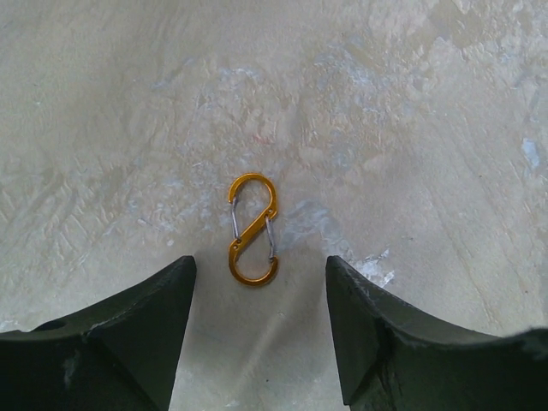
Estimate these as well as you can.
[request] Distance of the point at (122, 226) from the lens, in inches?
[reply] 6 in
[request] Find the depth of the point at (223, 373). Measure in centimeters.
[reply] 15 cm
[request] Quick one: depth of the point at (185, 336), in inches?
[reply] 6 in
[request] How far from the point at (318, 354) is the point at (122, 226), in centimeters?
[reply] 11 cm
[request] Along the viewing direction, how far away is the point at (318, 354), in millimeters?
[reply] 156 mm
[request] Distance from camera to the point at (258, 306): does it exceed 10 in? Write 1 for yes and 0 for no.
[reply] 0
